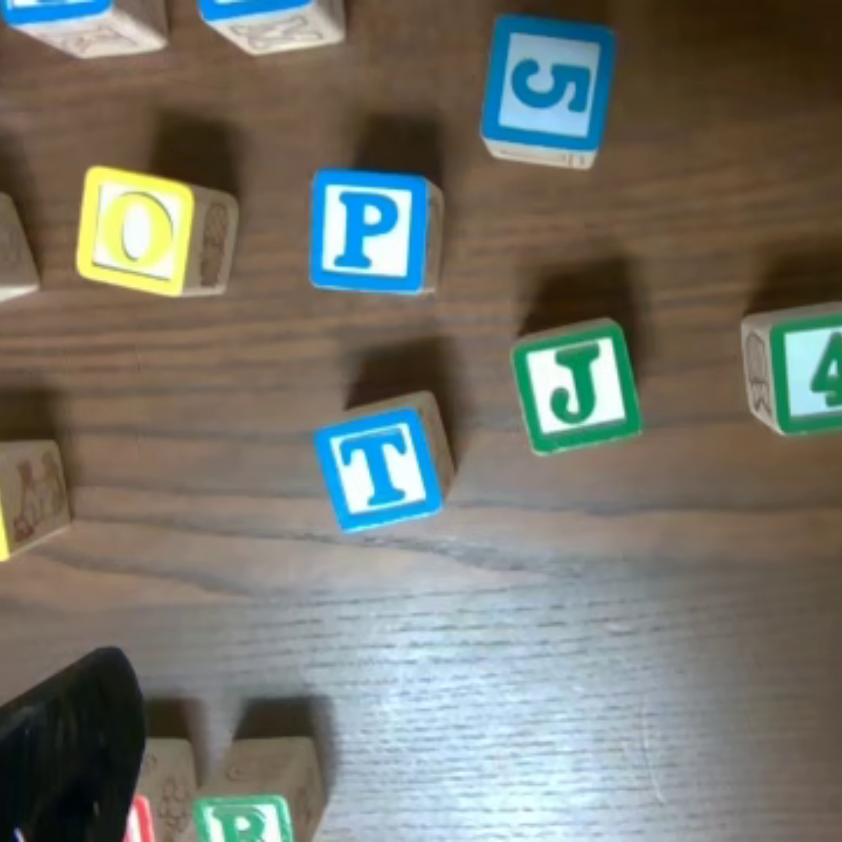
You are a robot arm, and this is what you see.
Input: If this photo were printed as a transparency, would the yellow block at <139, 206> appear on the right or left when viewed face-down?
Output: Right
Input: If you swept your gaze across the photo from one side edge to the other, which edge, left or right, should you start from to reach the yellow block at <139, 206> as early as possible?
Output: Left
